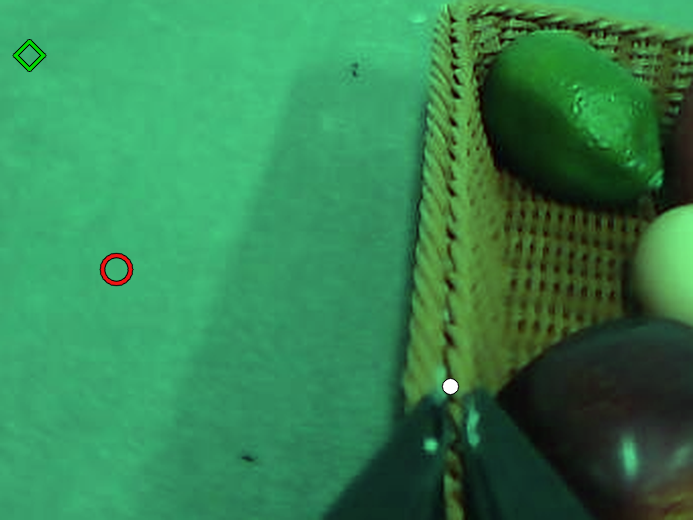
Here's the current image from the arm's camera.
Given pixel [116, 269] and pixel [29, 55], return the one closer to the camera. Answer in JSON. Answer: {"value": "pixel [116, 269]"}
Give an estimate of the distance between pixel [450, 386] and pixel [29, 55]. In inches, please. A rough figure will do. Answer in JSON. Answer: {"value_in": 12}
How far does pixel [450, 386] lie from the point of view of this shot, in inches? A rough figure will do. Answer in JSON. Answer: {"value_in": 8}
